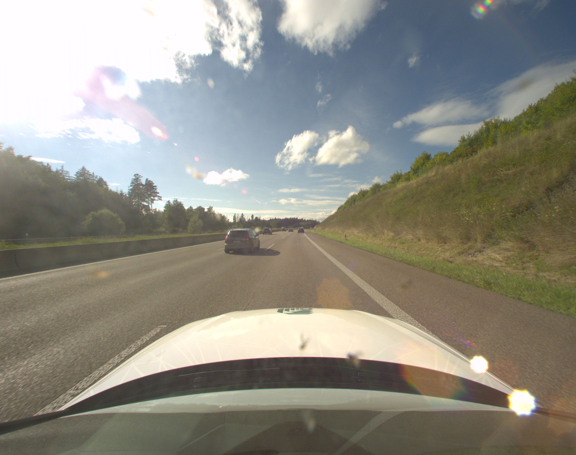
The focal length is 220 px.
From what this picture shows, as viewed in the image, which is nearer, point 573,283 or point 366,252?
point 573,283

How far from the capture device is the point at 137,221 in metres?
75.6

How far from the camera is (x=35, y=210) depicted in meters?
38.8

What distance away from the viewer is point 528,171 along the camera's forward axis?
12542 millimetres

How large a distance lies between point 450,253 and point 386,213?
16.2 meters

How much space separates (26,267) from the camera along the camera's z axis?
27.5 ft

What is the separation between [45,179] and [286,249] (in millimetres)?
61977

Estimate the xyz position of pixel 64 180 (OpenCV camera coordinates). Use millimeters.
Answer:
(-57291, -11460, 54230)

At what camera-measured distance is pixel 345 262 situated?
30.9 feet

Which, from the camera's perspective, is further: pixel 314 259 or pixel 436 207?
pixel 436 207

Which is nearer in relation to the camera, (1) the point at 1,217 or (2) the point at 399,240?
(2) the point at 399,240

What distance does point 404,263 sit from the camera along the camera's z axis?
8912mm

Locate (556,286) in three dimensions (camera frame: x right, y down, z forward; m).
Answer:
(5.74, 1.30, 4.68)

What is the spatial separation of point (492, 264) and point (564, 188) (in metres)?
4.00

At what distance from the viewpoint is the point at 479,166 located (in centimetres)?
1753

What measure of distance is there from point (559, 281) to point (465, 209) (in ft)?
22.0

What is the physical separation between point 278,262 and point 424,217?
1284cm

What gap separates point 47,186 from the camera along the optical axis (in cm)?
4298

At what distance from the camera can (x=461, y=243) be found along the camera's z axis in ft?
36.2

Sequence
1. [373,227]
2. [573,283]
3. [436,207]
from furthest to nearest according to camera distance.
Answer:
1. [373,227]
2. [436,207]
3. [573,283]

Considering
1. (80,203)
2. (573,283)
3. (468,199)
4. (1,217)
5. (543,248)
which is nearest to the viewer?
(573,283)

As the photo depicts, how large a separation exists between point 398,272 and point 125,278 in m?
8.88

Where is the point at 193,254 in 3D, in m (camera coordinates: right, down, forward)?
(-6.08, 1.71, 13.23)
